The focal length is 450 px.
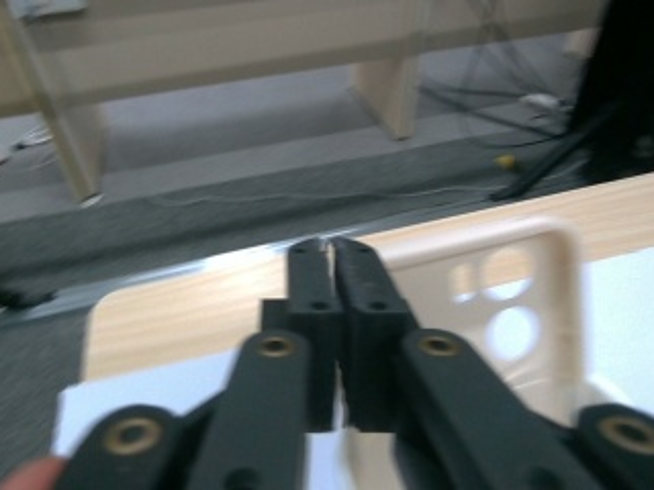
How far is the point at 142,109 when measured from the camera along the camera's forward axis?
2057mm

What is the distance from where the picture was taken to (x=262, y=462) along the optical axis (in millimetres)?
49

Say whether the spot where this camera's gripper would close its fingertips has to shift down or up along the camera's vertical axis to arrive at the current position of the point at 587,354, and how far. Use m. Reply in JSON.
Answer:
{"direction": "down", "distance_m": 0.058}

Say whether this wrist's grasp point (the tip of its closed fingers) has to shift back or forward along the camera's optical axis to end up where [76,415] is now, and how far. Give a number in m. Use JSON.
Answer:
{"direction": "forward", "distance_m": 0.130}

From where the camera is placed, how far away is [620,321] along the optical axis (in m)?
0.298

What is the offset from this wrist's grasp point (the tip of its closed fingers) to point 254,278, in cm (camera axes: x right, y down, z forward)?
(-5.9, 1.9, 23.7)

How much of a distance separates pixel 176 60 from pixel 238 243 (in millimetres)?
612

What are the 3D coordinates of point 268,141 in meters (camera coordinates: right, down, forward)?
(-0.241, -0.423, 1.805)

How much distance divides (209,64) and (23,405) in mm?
1100

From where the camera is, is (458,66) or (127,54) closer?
(127,54)

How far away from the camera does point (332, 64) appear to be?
5.039 feet

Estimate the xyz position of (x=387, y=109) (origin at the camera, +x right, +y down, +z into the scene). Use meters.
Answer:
(0.240, -0.551, 1.821)

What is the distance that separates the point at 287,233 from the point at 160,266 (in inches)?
15.60

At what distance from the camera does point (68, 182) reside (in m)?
1.605

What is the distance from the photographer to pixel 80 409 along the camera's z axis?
9.73 inches

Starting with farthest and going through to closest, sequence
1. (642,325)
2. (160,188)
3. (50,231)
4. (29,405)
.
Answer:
(160,188) → (50,231) → (29,405) → (642,325)

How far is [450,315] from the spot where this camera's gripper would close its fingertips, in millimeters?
50

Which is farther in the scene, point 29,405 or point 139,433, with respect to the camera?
point 29,405

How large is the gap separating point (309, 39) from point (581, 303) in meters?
1.483

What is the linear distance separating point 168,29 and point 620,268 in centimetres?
135.3

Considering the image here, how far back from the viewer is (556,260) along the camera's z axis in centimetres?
15.0

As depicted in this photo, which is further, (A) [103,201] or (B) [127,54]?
(A) [103,201]

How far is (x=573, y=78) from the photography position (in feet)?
6.659

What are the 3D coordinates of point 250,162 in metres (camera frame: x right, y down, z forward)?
(-0.298, -0.319, 1.694)

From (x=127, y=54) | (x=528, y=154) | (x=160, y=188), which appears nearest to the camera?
(x=127, y=54)

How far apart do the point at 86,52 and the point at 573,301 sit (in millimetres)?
1474

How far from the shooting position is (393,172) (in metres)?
1.633
